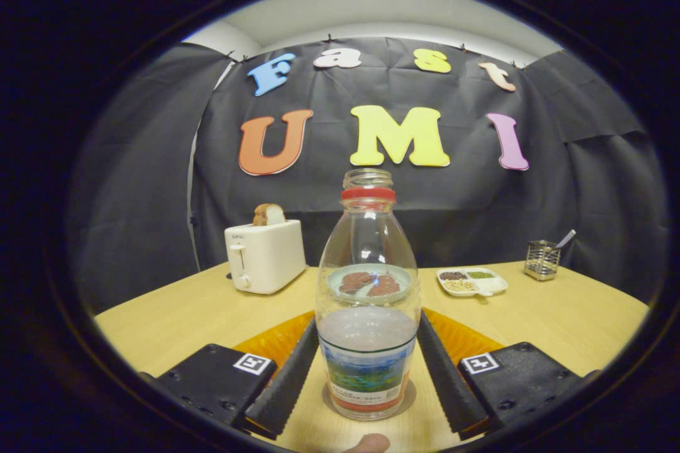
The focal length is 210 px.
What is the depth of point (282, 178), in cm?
64.9
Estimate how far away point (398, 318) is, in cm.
10.2
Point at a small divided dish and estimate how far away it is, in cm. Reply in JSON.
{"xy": [489, 285], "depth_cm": 36.8}
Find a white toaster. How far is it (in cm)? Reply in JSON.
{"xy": [265, 247], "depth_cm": 38.1}
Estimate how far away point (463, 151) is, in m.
0.620
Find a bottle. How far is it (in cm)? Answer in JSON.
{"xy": [369, 288], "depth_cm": 10.1}
